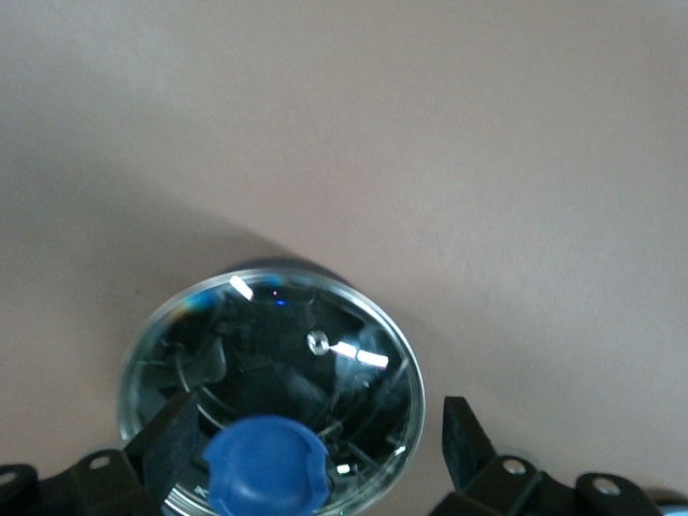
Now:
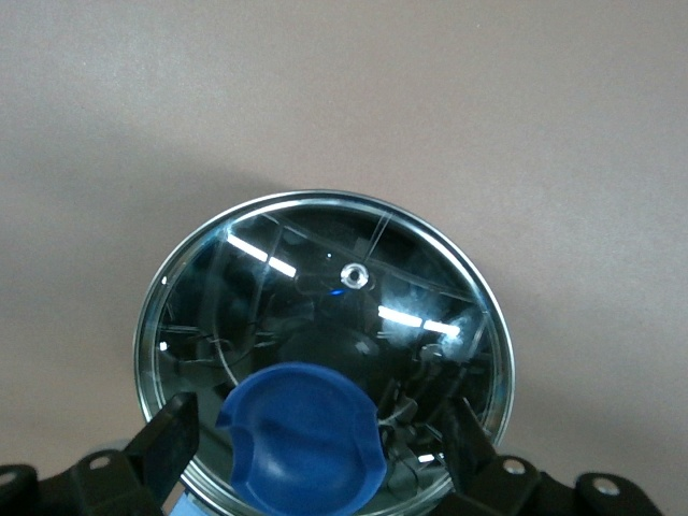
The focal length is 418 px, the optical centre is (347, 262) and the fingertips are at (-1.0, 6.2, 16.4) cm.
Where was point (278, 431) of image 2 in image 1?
[249, 463]
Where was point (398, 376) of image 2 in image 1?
[332, 404]
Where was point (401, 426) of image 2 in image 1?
[328, 443]
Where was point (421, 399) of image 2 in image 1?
[347, 422]
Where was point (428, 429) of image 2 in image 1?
[348, 446]
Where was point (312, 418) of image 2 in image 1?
[276, 454]
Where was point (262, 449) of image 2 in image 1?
[235, 475]
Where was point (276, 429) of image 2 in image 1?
[248, 462]
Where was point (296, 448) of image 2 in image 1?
[261, 475]
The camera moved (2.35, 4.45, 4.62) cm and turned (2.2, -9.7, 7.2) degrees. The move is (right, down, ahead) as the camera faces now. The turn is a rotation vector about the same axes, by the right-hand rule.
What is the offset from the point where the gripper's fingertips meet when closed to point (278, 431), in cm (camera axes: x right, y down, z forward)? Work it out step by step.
In image 1: (249, 463)
Lens distortion: small
Without the rotation = (249, 463) rotated by (-2.2, 9.7, -7.2) degrees = (347, 485)
Shift in x = 347 - 278 = 69 px
Pixels from centre = 347 - 347 = 0 px
Depth = (focal length × move right - pixels from centre × move ahead) / shift = (418 × 2.35 - 0 × 4.62) / 69 = (982.3 - 0) / 69 = 982.3 / 69 = 14.2 cm
Right of the camera = (x - centre x) × depth / focal length = (278 - 347) × 14.2 / 418 = -2.3 cm
Down from the camera = (y - centre y) × depth / focal length = (431 - 262) × 14.2 / 418 = 5.7 cm
Offset = (right, down, depth) - fingertips = (-2.3, 5.7, 14.2) - (-1.0, 6.2, 16.4) = (-1.3, -0.5, -2.2) cm
Between the fingers? yes
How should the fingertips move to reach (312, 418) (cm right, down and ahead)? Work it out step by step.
In image 1: (276, 454)
Lens distortion: small
Without the rotation = (276, 454) rotated by (-2.2, 9.7, -7.2) degrees = (372, 475)
Shift in x = 372 - 312 = 60 px
Pixels from centre = 372 - 347 = 25 px
Depth = (focal length × move right - pixels from centre × move ahead) / shift = (418 × 2.35 - 25 × 4.62) / 60 = (982.3 - 115.5) / 60 = 866.8 / 60 = 14.4 cm
Right of the camera = (x - centre x) × depth / focal length = (312 - 347) × 14.4 / 418 = -1.2 cm
Down from the camera = (y - centre y) × depth / focal length = (418 - 262) × 14.4 / 418 = 5.4 cm
Offset = (right, down, depth) - fingertips = (-1.2, 5.4, 14.4) - (-1.0, 6.2, 16.4) = (-0.2, -0.8, -2.0) cm
Between the fingers? maybe
